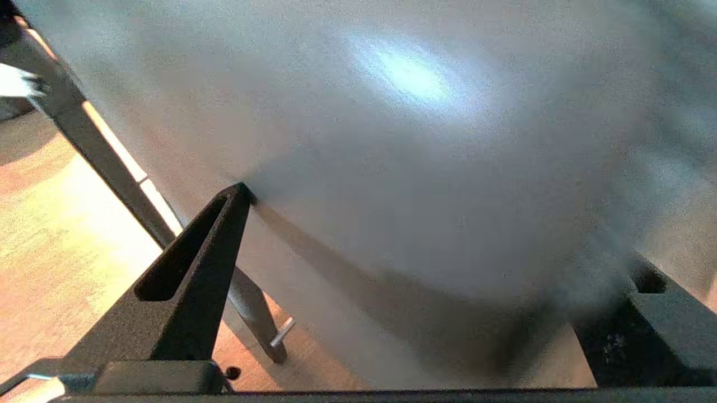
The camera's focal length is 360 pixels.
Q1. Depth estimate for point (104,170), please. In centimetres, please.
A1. 58.0 centimetres

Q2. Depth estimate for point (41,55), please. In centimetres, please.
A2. 46.6 centimetres

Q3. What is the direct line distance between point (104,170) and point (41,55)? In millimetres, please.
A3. 181 millimetres

